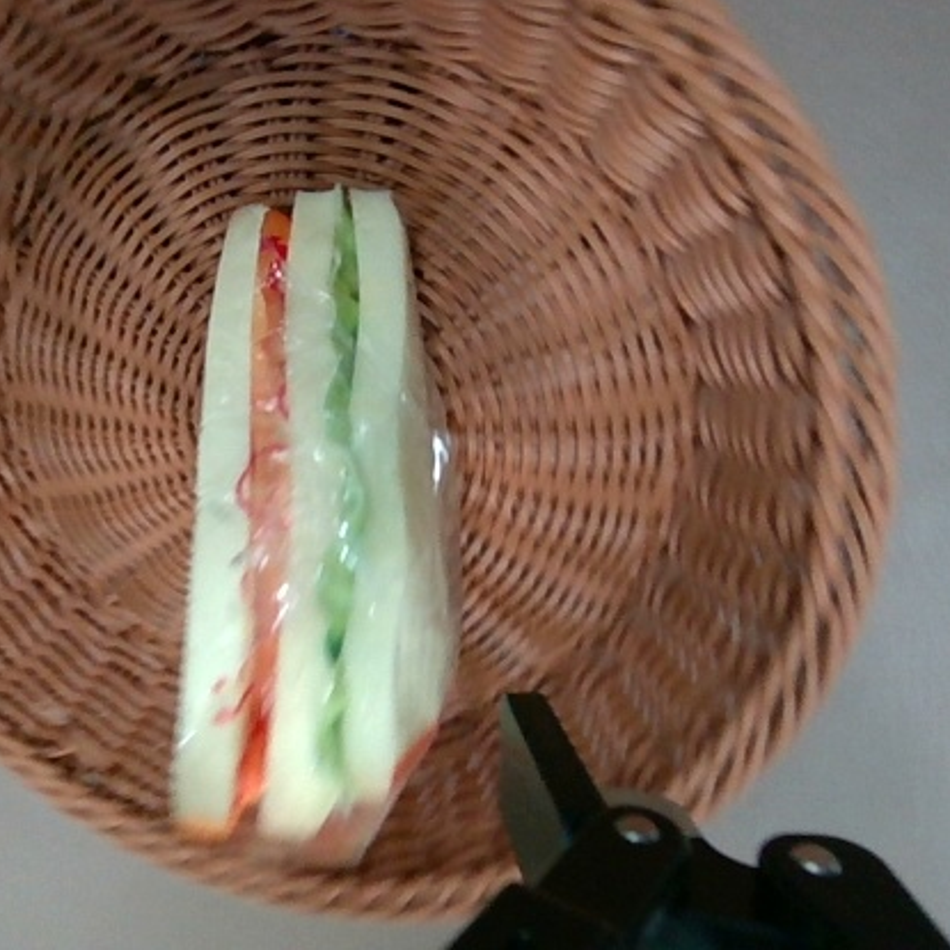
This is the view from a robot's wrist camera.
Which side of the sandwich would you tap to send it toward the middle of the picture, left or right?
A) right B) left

B

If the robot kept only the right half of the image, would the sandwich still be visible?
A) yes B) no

B

